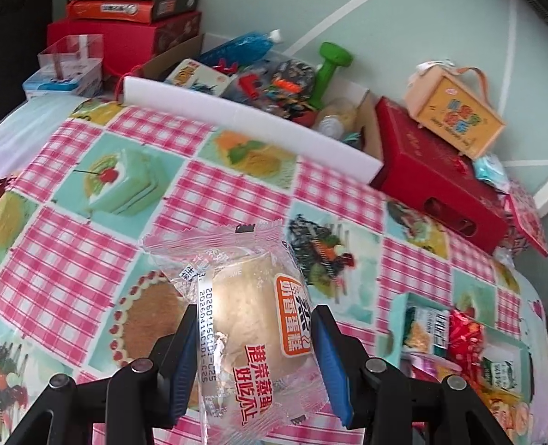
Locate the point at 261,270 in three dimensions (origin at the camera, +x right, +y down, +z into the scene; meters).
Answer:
(-0.005, 0.018, 0.106)

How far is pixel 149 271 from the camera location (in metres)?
0.230

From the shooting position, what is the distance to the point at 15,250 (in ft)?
0.619

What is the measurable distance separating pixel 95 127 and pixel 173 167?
0.422 ft

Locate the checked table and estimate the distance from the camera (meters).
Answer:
[72, 246], 0.216 meters

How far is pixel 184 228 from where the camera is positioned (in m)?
0.267

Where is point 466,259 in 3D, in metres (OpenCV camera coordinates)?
(0.300, 0.051, 0.363)

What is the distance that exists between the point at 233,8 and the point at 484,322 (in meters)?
0.763

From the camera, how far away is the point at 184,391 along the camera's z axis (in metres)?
0.072

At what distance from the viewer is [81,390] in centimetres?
5.8

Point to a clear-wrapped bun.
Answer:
(252, 320)

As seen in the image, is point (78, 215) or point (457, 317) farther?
point (457, 317)

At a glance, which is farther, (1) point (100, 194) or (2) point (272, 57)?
(2) point (272, 57)

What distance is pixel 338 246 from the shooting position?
0.310m

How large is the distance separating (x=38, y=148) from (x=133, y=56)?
0.896ft

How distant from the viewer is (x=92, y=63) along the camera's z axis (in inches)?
15.89

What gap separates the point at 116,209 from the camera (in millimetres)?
253

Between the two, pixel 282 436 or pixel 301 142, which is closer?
pixel 282 436

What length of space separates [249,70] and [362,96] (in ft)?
0.869
